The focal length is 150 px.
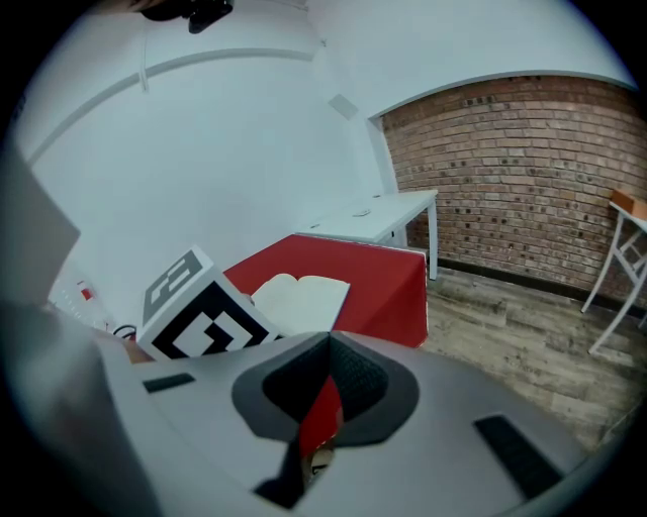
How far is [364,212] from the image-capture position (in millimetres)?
861

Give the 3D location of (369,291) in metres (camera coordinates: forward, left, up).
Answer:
(0.305, -0.090, -0.073)

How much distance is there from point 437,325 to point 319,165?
1.40 m

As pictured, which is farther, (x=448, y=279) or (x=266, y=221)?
(x=448, y=279)

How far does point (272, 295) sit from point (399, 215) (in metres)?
0.61

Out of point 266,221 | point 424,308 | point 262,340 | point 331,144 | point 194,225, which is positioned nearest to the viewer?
point 262,340

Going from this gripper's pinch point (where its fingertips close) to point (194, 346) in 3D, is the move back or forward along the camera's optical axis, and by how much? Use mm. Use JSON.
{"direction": "back", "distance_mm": 36}

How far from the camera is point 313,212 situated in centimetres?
105.7

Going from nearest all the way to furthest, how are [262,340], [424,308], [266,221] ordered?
[262,340], [424,308], [266,221]

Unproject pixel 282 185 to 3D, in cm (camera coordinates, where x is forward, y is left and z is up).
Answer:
(90.0, 27.6, 45.0)

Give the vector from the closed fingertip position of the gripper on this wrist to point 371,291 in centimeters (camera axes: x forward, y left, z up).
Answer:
(19.6, -10.0, -2.0)

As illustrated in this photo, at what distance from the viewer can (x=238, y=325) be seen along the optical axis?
0.298 feet

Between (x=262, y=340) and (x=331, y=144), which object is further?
(x=331, y=144)

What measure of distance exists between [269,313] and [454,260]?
1.56 meters

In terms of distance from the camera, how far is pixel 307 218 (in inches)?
40.95

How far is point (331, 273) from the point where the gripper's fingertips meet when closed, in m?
0.31

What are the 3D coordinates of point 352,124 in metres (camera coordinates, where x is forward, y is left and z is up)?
(1.077, -0.228, 1.142)

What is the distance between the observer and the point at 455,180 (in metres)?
0.88

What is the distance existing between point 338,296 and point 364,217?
0.59 m

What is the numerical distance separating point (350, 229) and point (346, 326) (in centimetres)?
50.4

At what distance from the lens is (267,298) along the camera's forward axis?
379 mm

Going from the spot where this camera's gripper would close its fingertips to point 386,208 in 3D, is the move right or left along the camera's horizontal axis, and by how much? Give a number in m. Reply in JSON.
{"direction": "right", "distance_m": 0.349}

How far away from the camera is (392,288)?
29.0 centimetres

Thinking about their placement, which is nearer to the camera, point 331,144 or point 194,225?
point 194,225

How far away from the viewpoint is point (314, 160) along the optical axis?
99.2cm

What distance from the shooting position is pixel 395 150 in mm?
1140

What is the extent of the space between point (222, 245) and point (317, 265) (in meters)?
0.63
